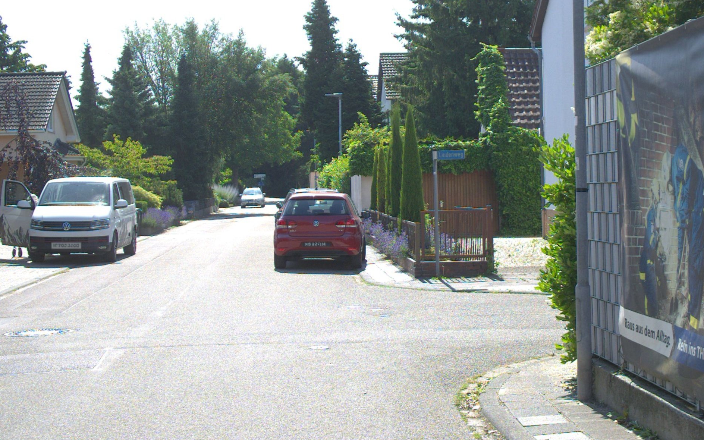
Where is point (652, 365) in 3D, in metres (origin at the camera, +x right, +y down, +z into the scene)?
(1.82, 0.87, 7.75)

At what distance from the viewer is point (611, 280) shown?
8.81 m

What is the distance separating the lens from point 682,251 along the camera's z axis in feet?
23.6

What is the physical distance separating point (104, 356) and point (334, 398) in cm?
343

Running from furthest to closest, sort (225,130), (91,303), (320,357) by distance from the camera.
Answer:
(225,130)
(91,303)
(320,357)

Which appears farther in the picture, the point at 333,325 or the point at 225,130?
the point at 225,130

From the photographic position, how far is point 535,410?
866 centimetres

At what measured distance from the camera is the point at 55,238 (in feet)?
93.3

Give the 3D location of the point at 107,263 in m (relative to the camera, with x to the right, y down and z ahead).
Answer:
(-5.32, 0.94, 27.87)

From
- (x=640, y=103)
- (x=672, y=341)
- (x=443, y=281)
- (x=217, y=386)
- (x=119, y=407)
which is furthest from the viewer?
(x=443, y=281)

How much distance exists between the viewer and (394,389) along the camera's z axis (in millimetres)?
9916

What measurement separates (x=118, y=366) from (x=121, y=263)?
16950mm

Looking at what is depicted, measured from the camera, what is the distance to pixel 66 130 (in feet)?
183

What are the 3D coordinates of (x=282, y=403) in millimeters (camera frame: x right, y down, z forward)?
(-504, 1315, 9205)

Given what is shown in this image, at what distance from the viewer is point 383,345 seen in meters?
12.6

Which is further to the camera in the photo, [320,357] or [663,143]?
[320,357]

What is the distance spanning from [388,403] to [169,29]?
68.4 m

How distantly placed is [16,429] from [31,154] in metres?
44.3

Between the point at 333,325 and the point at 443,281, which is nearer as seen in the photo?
the point at 333,325

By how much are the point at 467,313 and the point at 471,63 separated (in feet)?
154

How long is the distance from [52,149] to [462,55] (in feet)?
77.1

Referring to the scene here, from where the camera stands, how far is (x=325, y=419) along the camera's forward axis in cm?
867

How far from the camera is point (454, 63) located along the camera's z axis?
61696mm
